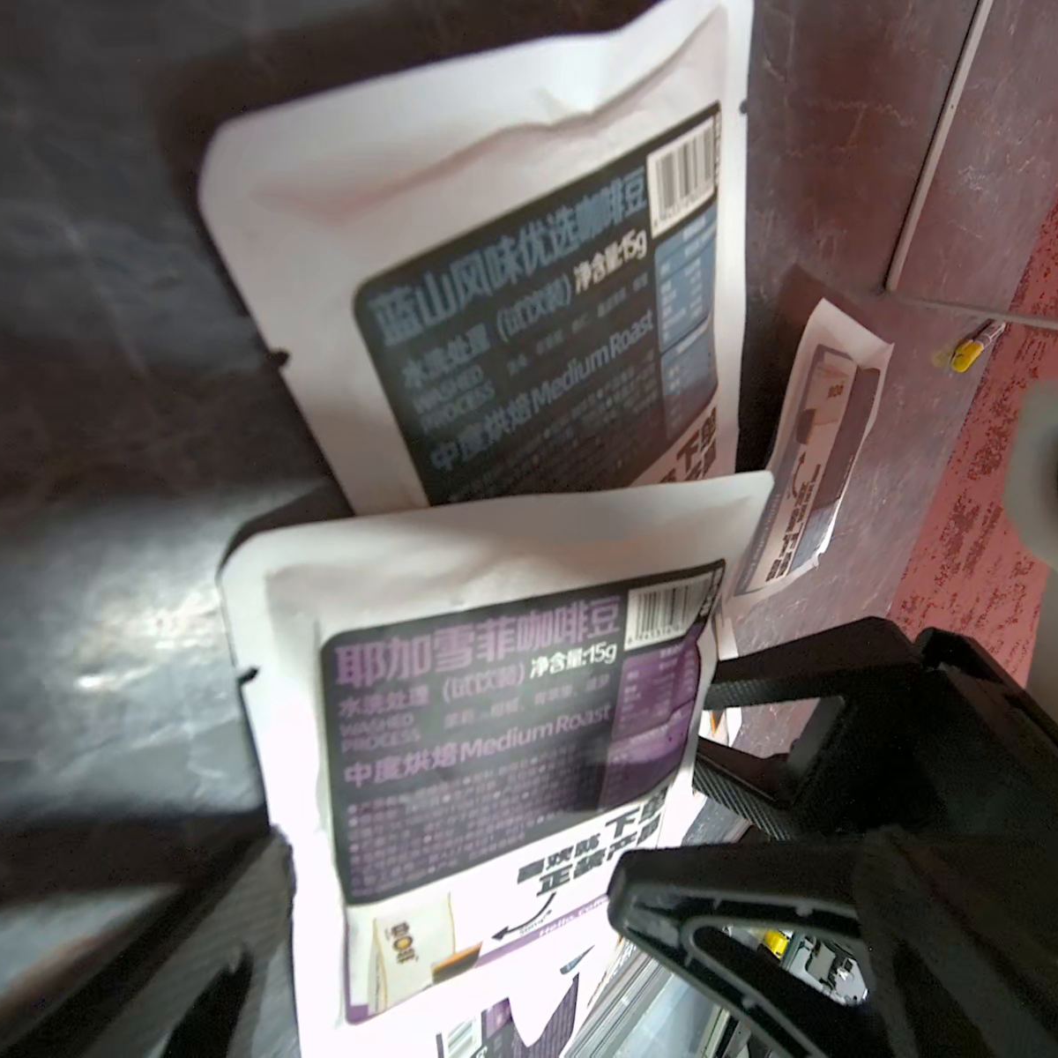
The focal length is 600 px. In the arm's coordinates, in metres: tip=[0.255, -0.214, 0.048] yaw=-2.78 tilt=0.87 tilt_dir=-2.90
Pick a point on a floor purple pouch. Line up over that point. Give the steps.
Floor purple pouch: pixel (514, 734)
Spot straight below the gripper: (487, 783)
Error right in the image ≈ 0.007 m
Error up in the image ≈ 0.006 m
Image right, in the arm's axes = (cos(yaw), sin(yaw)) = (cos(-2.78), sin(-2.78)) = (-0.935, -0.354)
Image up, in the arm's axes = (-sin(yaw), cos(yaw)) = (0.354, -0.935)
Move = error right × image right + error up × image up = 0.007 × (-0.935, -0.354) + 0.006 × (0.354, -0.935) = (-0.004, -0.008) m
New position = tip + move = (0.255, -0.214) + (-0.004, -0.008) = (0.251, -0.222) m
Length of the move = √((-0.004)² + (-0.008)²) = 0.009 m
Lined up to begin with (within 0.02 m)? 0.009 < 0.02, so yes
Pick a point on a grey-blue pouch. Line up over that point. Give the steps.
Grey-blue pouch: pixel (514, 323)
Spot straight below the gripper: (487, 783)
Error right in the image ≈ 0.021 m
Error up in the image ≈ 0.070 m
Image right, in the arm's axes = (cos(yaw), sin(yaw)) = (cos(-2.78), sin(-2.78)) = (-0.935, -0.354)
Image up, in the arm's axes = (-sin(yaw), cos(yaw)) = (0.354, -0.935)
Move = error right × image right + error up × image up = 0.021 × (-0.935, -0.354) + 0.070 × (0.354, -0.935) = (0.005, -0.073) m
New position = tip + move = (0.255, -0.214) + (0.005, -0.073) = (0.260, -0.287) m
Length of the move = √(0.005² + (-0.073)²) = 0.073 m
Lined up to begin with (within 0.02 m)? 0.073 ≥ 0.02, so no
